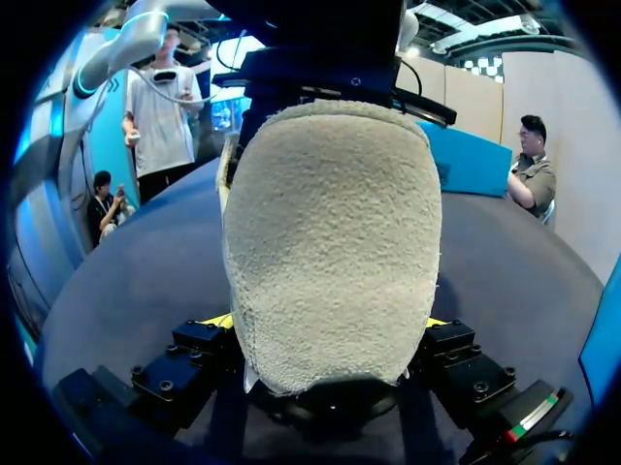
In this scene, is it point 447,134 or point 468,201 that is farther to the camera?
point 468,201

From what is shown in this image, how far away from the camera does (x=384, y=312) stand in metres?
0.06

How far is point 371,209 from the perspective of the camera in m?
0.05

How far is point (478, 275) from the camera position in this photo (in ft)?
0.53

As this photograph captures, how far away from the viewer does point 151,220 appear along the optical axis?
0.27m

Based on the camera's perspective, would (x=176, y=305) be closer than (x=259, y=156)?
No

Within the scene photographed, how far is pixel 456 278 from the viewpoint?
0.16 metres

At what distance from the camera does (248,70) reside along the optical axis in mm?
77

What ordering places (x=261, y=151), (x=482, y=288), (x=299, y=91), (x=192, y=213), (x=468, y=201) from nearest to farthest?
(x=261, y=151) < (x=299, y=91) < (x=482, y=288) < (x=192, y=213) < (x=468, y=201)

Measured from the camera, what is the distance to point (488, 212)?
11.81 inches

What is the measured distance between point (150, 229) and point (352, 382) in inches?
13.93

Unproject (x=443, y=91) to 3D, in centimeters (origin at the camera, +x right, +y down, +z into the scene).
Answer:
(143.0, -175.9, 165.7)

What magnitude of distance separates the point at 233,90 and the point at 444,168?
6.146ft

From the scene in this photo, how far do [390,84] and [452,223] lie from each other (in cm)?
24.9

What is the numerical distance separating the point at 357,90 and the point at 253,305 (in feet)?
0.33

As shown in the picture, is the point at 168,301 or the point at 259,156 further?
the point at 168,301

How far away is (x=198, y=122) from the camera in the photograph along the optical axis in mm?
1597

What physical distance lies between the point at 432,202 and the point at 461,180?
0.43 metres

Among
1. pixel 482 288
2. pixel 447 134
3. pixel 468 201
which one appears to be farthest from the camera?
pixel 468 201

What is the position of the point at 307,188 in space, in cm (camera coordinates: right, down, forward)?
(-0.5, -1.3, 5.4)

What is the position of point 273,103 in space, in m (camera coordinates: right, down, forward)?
(-0.028, -0.073, 0.090)

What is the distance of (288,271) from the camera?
5.5 cm

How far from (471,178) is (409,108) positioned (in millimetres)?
418
